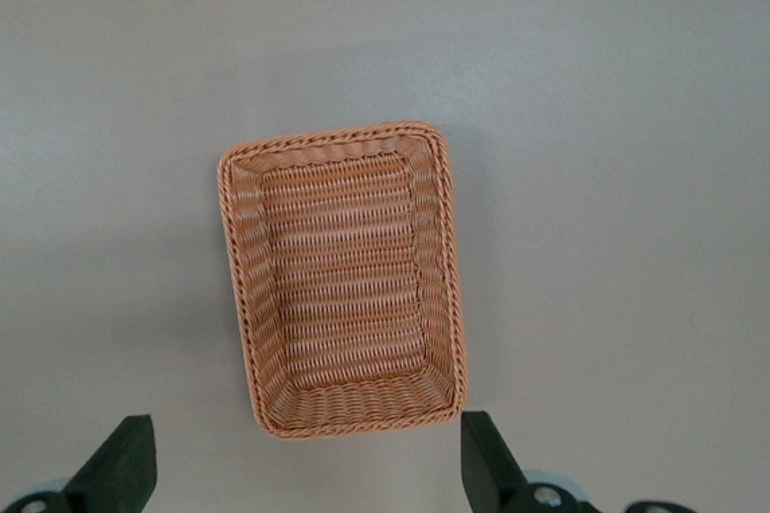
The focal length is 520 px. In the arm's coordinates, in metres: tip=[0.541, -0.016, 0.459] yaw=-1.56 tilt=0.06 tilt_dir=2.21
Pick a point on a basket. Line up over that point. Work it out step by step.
Basket: at (337, 216)
Spot straight below the gripper: (348, 226)
Offset right in the image ~ -0.012 m
Offset up in the image ~ 0.012 m
Image right, in the arm's axes = (cos(yaw), sin(yaw)) = (cos(-1.56), sin(-1.56)) = (0.011, -1.000)
Image up, in the arm's axes = (-sin(yaw), cos(yaw)) = (1.000, 0.011)
Move = offset right * image right + offset up * image up = -0.012 * (0.011, -1.000) + 0.012 * (1.000, 0.011) = (0.012, 0.012) m
Goal = tip + move = (0.541, -0.016) + (0.012, 0.012) = (0.553, -0.004) m
Distance to move = sqrt(0.012**2 + 0.012**2) = 0.017 m
Lined up to begin with (within 0.02 m)? 0.017 < 0.02, so yes
